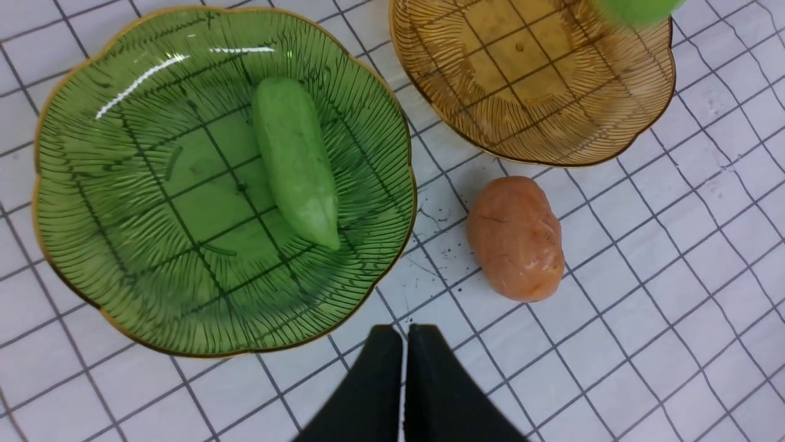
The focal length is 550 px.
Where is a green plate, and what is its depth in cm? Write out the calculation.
Pixel: (91, 183)
Edges: (35, 181), (414, 181)
Span in the image = 414 - 35 = 379 px
Actual span ~ 24.5 cm
Distance = focal length * actual span / span in the image = 550 * 24.5 / 379 = 35.6 cm
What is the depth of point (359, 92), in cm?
41.5
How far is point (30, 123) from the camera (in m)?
0.39
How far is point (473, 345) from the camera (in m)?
0.41
